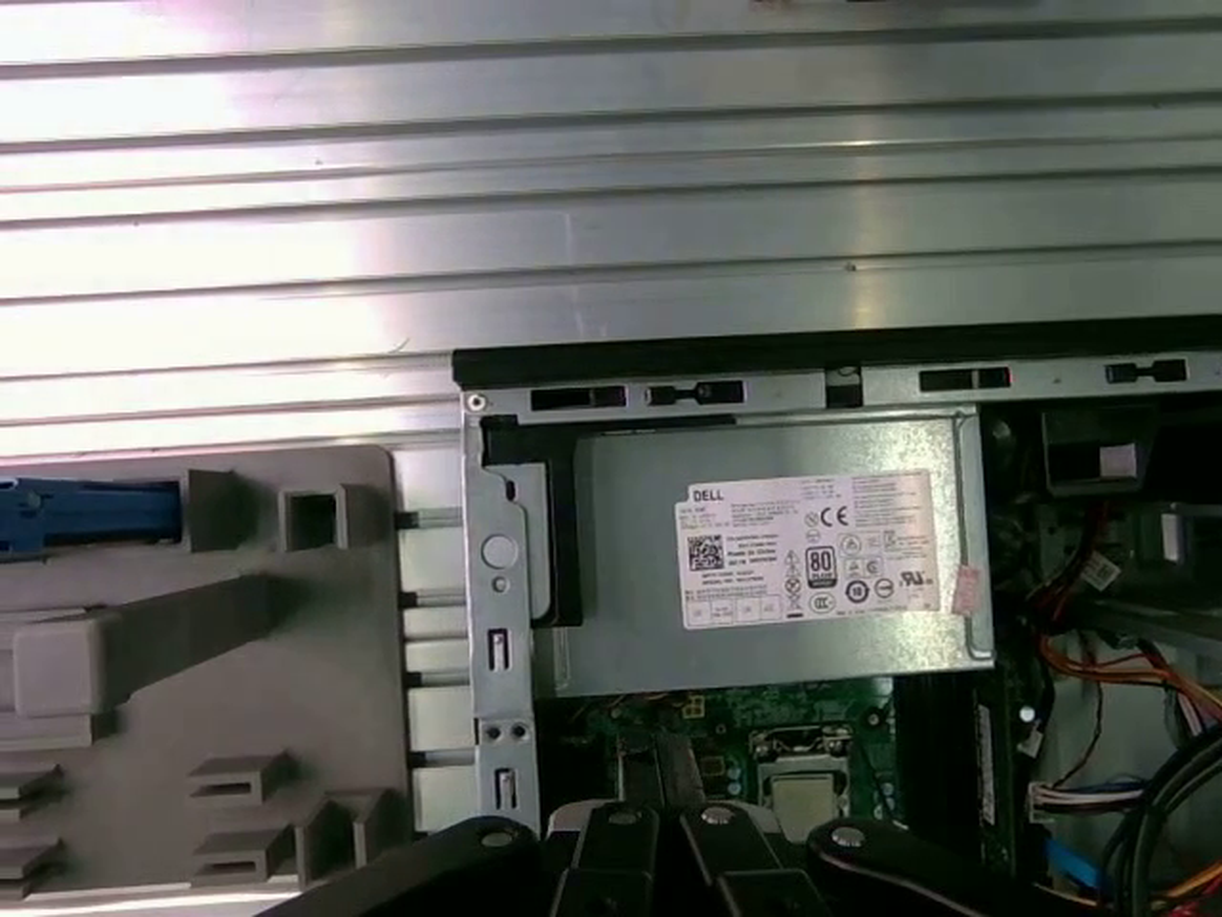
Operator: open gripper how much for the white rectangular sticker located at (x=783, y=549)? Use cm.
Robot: approximately 4.2 centimeters
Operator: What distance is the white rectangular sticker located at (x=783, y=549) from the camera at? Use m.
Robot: approximately 0.223 meters
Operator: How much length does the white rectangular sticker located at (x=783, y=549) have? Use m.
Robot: approximately 0.077 meters
